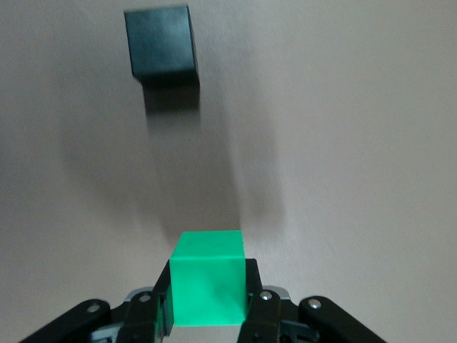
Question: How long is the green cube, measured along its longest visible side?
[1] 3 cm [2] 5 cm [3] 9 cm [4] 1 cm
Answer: 2

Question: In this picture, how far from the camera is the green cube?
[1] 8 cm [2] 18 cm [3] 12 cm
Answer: 3

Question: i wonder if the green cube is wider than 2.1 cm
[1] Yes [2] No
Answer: 1

